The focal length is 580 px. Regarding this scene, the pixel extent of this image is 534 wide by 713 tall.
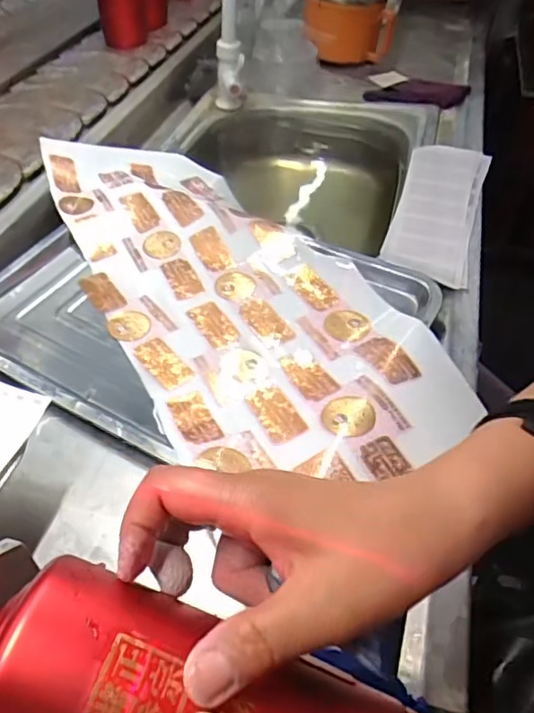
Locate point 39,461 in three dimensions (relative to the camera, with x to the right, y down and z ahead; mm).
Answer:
(-172, 79, 426)

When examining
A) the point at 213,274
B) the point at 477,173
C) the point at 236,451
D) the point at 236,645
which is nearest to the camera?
the point at 236,645

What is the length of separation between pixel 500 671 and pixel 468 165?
572 mm

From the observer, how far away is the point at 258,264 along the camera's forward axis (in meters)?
0.584

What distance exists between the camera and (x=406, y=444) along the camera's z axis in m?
0.424

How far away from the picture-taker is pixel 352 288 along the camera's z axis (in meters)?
0.558

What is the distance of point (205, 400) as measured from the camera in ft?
1.540

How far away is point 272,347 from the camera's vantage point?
510 millimetres

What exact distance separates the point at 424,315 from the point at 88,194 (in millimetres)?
400

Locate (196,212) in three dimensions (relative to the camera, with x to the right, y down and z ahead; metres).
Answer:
(-0.078, -0.157, 0.629)

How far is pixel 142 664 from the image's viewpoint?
0.686ft

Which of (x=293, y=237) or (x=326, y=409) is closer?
(x=326, y=409)

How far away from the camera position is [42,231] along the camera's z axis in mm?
611

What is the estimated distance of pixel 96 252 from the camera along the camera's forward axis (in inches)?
23.60

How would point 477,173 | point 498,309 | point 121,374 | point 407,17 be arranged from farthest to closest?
point 498,309
point 407,17
point 477,173
point 121,374

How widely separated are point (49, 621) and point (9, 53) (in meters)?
1.129

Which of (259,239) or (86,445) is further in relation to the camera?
(259,239)

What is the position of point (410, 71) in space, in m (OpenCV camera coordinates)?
(0.230, -0.461, 0.966)

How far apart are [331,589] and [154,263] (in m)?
0.440

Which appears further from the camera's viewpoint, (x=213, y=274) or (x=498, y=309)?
(x=498, y=309)

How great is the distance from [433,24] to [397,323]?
888 millimetres

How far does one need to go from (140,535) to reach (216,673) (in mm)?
63

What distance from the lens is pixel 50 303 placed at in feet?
1.812
